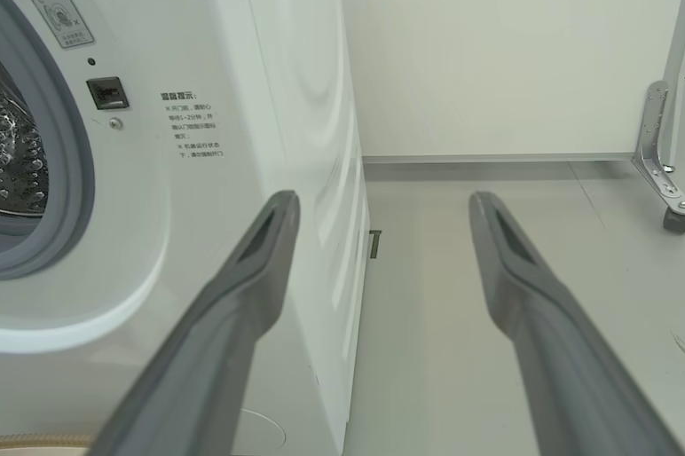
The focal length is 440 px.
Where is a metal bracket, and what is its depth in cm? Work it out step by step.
Position in the image: (649, 166)
Edges: (645, 99), (669, 208)
Size in the image = sqrt((669 - 645)**2 + (208 - 99)**2) = 112 px
Actual size ~ 22.7 cm
Distance from the camera = focal length * actual size / size in the image = 440 * 22.7 / 112 = 89.2 cm
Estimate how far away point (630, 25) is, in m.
0.800
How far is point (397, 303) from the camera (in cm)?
73.1
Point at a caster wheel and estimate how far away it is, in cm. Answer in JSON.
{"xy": [676, 221], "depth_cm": 79.9}
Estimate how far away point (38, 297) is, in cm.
40.4
